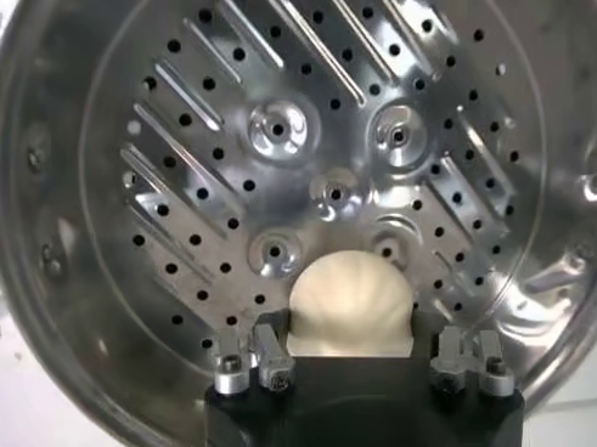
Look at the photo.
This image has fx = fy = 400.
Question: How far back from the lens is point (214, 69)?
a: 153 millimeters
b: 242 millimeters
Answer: b

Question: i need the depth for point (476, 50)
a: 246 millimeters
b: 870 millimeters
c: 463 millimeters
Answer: a

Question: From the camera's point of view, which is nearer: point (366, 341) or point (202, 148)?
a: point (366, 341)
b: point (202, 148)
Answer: a

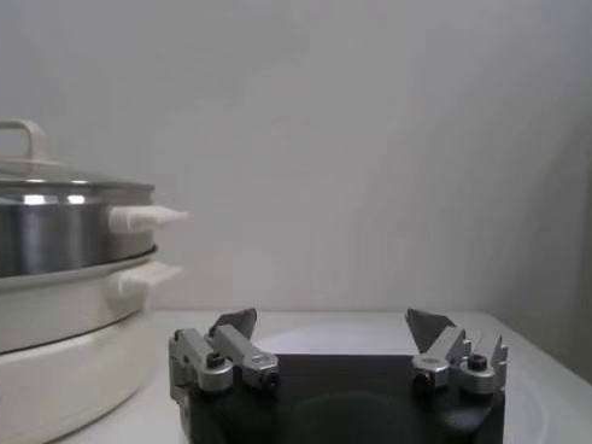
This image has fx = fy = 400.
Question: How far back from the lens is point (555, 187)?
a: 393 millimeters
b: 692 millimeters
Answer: b

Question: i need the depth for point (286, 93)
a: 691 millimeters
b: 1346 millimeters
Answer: a

